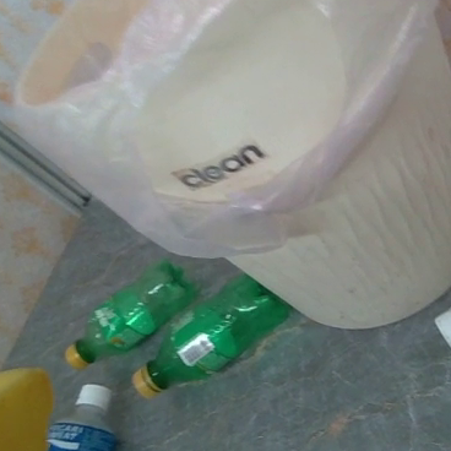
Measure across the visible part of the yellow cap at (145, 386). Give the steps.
Physical size ≈ 2.8 cm
Edges: (136, 372), (152, 396)
Apparent size = sqrt((152 - 136)^2 + (396 - 372)^2) = 29 px
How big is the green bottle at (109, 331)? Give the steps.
Physical size ≈ 15.9 cm
Edges: (69, 362), (183, 276)
Apparent size = sqrt((183 - 69)^2 + (362 - 276)^2) = 143 px
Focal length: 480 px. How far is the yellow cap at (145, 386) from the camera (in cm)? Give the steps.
Depth = focal length * physical size / apparent size = 480 * 2.8 / 29 = 46.3 cm
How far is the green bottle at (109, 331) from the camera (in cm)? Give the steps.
Depth = focal length * physical size / apparent size = 480 * 15.9 / 143 = 53.4 cm
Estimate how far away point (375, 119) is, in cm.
23.2
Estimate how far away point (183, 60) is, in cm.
17.9
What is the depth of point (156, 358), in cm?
45.9
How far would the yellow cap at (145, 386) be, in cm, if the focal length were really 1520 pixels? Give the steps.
Depth = focal length * physical size / apparent size = 1520 * 2.8 / 29 = 146.8 cm
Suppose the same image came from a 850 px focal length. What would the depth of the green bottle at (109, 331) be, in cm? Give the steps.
Depth = focal length * physical size / apparent size = 850 * 15.9 / 143 = 94.5 cm
